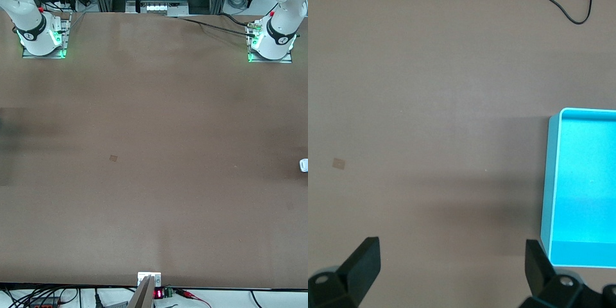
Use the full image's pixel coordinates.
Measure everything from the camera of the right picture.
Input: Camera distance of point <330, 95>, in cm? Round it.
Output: Estimated at 59 cm.
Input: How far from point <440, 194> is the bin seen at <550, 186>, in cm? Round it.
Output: Just about 25 cm.
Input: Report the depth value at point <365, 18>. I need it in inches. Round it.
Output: About 22 in.
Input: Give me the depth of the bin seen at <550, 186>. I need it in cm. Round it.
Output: Depth: 52 cm.
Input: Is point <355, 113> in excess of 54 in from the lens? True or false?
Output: False.
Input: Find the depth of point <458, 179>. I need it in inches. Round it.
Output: Approximately 23 in.
